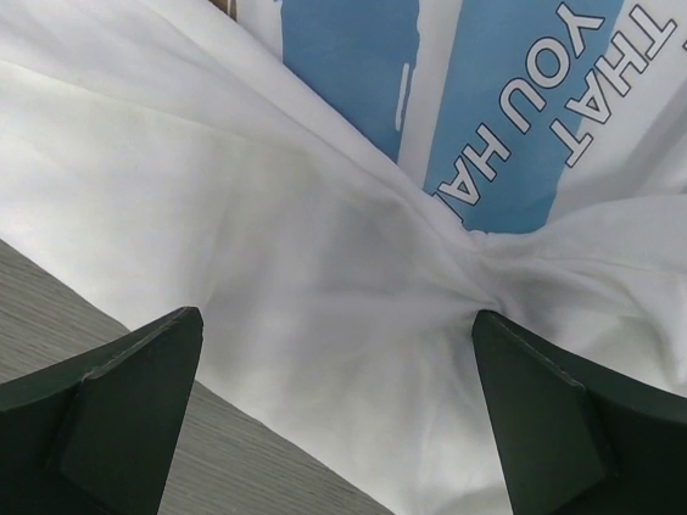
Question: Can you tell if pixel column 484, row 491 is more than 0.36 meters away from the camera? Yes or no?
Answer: No.

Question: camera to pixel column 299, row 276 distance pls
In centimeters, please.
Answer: Around 15.0 centimeters.

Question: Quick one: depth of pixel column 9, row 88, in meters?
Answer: Around 0.143 meters.

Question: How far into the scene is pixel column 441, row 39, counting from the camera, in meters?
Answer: Around 0.131 meters.

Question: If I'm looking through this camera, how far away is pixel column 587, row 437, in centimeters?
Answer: Around 8.1 centimeters.

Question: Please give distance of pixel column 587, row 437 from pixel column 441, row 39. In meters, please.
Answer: Around 0.104 meters.

